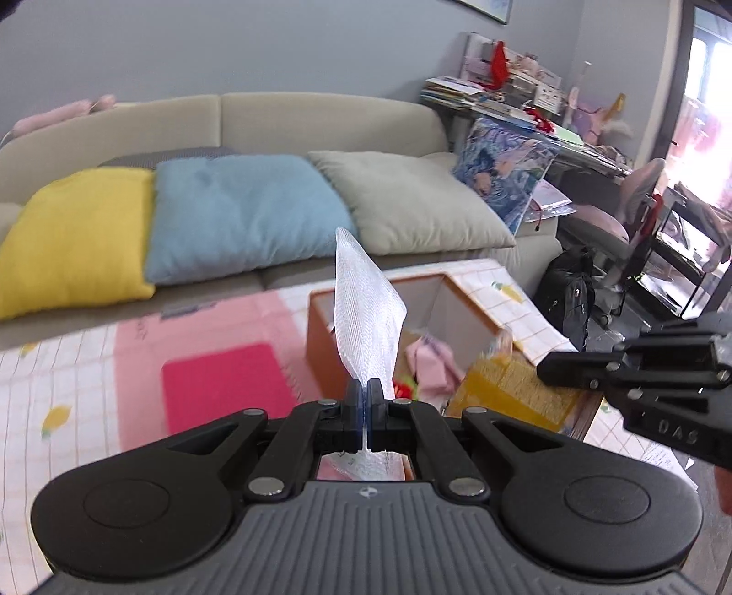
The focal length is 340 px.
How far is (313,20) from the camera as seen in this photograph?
1.005 metres

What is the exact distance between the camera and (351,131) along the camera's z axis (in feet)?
3.933

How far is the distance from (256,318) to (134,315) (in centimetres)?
22.5

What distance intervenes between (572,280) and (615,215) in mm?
1018

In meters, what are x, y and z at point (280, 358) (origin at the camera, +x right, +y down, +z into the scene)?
(-0.124, 0.074, 0.471)

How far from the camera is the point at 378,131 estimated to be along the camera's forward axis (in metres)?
1.251

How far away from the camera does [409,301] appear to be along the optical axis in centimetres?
50.5

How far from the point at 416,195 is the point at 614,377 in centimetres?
68.2

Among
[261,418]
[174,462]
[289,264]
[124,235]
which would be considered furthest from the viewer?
[289,264]

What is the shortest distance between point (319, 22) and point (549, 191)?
3.688ft

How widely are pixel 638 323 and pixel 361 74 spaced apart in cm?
199.0

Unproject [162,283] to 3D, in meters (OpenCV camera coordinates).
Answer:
(-0.349, -0.038, 0.503)

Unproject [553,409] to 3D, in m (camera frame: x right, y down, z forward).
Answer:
(0.107, 0.060, 0.170)

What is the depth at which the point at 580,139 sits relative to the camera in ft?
4.208

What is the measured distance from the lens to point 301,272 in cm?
65.5

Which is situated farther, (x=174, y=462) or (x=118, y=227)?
(x=118, y=227)

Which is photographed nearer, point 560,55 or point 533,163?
point 533,163

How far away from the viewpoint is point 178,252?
50.0 cm

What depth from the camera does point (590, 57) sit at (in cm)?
145.5

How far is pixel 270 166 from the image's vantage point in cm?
70.6

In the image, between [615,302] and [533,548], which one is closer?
[533,548]

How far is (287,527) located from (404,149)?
1.476 m

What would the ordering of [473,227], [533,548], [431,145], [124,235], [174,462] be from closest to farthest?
[533,548] → [174,462] → [124,235] → [473,227] → [431,145]
